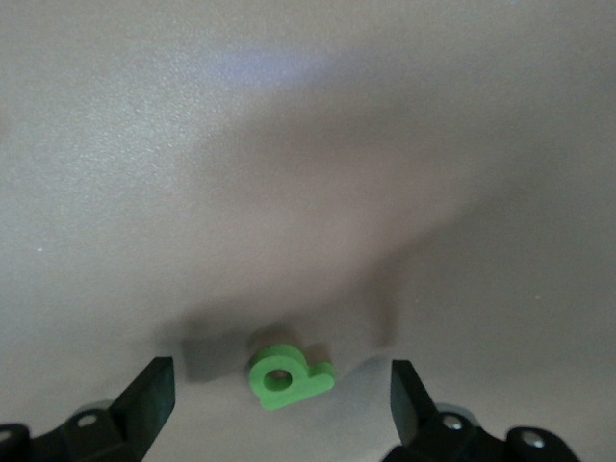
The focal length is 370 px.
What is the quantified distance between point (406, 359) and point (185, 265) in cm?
9.9

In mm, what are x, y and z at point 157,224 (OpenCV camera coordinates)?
(-58, -3, 140)

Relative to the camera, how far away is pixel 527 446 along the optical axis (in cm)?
9.3

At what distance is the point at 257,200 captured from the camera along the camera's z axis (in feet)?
0.452

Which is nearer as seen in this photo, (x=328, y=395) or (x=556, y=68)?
(x=556, y=68)

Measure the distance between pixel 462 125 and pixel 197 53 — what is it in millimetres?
94

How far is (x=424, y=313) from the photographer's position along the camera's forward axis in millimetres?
151

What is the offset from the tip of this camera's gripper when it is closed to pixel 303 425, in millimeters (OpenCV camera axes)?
(8, 27, 3)

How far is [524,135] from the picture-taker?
131 mm

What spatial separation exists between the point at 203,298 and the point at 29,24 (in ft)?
0.362

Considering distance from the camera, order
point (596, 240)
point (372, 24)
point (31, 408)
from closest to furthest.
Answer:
point (372, 24), point (596, 240), point (31, 408)

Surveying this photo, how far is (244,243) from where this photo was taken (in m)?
0.142

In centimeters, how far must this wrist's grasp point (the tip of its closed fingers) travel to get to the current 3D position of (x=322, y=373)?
2.1

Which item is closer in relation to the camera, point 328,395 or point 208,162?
point 208,162

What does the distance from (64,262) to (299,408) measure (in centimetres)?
11.4

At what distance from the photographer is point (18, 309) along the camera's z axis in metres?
0.150

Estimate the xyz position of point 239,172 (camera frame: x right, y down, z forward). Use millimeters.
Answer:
(-26, -22, 135)

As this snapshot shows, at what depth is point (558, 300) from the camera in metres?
0.149

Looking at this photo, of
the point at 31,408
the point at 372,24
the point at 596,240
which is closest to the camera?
the point at 372,24

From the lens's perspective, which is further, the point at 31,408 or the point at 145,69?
the point at 31,408

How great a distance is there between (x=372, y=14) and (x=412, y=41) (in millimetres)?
16

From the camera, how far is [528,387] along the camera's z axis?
161 mm

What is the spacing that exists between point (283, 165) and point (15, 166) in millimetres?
97

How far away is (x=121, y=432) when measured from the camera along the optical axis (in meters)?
0.112

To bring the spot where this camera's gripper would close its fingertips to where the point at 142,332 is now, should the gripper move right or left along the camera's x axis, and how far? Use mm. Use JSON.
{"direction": "left", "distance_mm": 58}

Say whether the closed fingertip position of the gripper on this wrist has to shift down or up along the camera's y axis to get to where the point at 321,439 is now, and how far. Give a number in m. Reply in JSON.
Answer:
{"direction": "down", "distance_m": 0.035}

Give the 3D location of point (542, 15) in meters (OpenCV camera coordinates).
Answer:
(0.076, -0.071, 0.121)
